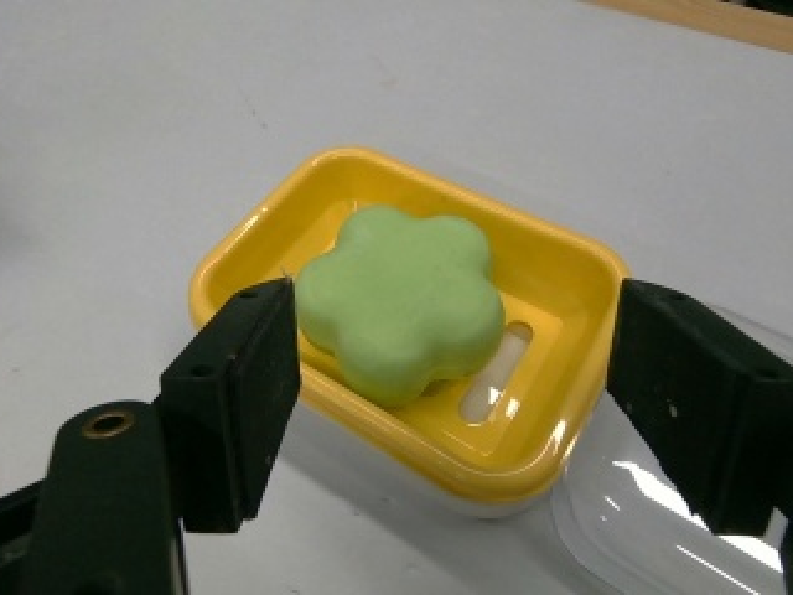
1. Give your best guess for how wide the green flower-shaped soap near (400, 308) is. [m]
0.060 m
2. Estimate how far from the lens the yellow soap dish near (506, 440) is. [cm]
16.8 cm
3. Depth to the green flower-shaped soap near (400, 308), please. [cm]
15.4 cm
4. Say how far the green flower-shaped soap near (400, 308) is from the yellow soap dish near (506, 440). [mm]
55 mm
